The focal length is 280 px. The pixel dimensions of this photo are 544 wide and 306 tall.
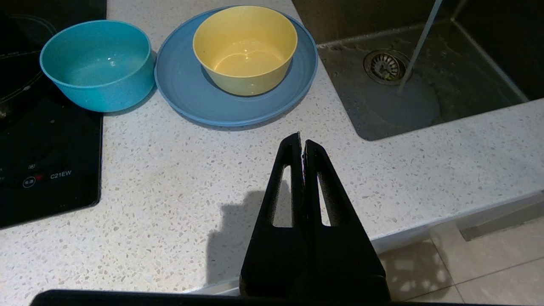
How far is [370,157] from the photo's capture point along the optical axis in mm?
299

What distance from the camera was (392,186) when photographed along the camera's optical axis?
0.283 metres

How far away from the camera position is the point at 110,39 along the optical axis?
341mm

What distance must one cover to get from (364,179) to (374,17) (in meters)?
0.528

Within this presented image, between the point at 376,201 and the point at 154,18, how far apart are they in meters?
0.405

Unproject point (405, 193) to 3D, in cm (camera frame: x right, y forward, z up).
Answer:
(13.5, 27.9, -3.7)

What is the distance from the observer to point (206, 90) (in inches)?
13.14

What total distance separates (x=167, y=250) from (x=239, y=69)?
22.7 centimetres

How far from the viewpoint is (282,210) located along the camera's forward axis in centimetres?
27.1

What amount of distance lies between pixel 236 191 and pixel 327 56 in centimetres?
51.0

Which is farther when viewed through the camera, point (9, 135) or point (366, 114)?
point (366, 114)

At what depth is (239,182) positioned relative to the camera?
11.34 inches

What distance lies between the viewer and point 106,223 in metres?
0.269

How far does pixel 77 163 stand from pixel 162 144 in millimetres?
90

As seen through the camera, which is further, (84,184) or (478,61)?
(478,61)

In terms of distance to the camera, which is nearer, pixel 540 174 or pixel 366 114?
pixel 540 174

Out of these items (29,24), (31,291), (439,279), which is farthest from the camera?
(439,279)

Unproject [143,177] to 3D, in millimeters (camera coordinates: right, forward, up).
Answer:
(-138, 292, -23)

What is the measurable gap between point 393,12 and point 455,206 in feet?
1.835

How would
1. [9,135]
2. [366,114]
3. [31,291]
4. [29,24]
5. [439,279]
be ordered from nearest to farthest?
[31,291]
[9,135]
[29,24]
[366,114]
[439,279]

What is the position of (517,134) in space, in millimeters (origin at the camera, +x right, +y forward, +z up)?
(277, 308, 25)

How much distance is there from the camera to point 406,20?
0.680m

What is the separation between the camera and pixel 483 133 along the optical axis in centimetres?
31.0
